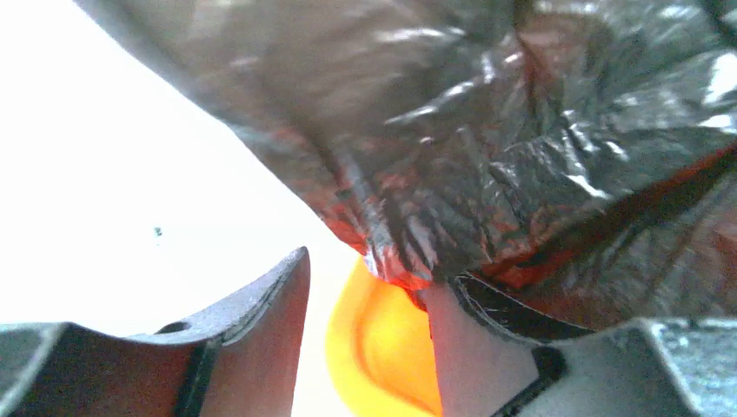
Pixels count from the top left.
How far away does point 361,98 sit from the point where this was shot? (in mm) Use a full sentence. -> The distance from the camera to point 361,98 is 99 mm.
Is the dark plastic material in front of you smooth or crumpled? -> Crumpled and wrinkled
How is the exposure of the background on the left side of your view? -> It is overexposed, appearing almost pure white.
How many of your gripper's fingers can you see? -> Two gripper fingers are visible.
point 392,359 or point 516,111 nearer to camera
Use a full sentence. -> Between point 516,111 and point 392,359, the nearer to the camera turns out to be point 516,111.
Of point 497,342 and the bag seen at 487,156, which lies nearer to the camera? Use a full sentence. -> Of the bag seen at 487,156 and point 497,342, the one nearer the lens is point 497,342.
